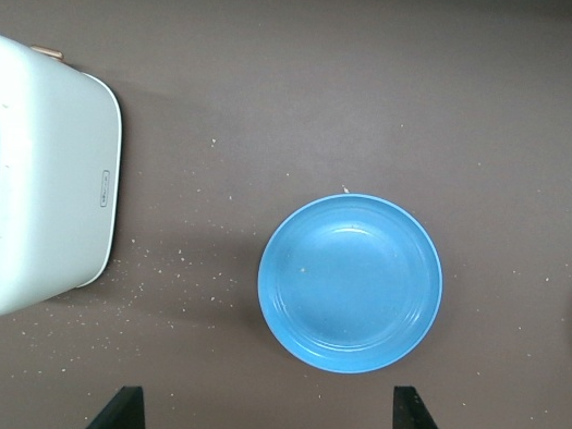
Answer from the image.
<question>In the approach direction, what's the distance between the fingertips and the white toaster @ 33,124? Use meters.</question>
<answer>0.159 m in the pointing direction.</answer>
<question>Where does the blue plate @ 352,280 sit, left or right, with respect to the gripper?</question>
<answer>I'd say right.</answer>
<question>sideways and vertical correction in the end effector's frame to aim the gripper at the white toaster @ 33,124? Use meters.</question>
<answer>Move the gripper 0.186 m to the left and 0.131 m up.</answer>
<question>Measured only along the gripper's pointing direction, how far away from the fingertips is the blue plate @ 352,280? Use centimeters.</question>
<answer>Close to 31.1 cm.</answer>
